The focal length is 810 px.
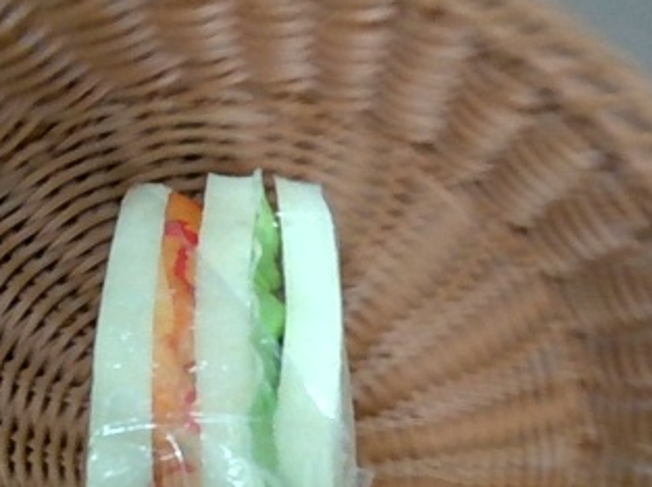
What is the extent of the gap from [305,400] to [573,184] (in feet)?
0.366

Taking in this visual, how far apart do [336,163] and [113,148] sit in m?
0.062

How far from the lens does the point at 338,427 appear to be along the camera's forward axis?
0.486ft

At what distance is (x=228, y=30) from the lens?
0.693 ft

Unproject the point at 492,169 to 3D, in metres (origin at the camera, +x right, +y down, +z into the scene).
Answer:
(0.046, -0.020, 0.225)

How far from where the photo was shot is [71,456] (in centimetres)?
23.4

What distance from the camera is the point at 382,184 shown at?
230mm

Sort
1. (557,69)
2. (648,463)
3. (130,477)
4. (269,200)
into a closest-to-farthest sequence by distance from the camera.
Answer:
(130,477)
(269,200)
(557,69)
(648,463)

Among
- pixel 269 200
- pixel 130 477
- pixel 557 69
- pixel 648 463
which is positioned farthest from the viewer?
pixel 648 463

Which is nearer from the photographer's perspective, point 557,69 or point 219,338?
point 219,338

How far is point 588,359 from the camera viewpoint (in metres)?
0.232

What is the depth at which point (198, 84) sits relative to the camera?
0.221 meters

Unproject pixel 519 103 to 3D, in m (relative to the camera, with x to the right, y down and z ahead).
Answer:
(0.051, -0.037, 0.215)

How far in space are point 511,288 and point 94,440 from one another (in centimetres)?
13.5

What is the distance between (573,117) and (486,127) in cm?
2.3

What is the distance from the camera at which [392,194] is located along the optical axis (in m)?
0.230

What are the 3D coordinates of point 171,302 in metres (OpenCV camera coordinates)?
(-0.029, 0.011, 0.152)

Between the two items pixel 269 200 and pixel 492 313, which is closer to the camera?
pixel 269 200

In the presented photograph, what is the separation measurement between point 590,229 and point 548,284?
0.064ft

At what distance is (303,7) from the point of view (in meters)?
0.209

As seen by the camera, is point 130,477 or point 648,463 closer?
point 130,477

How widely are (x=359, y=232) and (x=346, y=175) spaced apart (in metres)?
0.016

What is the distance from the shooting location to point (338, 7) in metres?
0.208
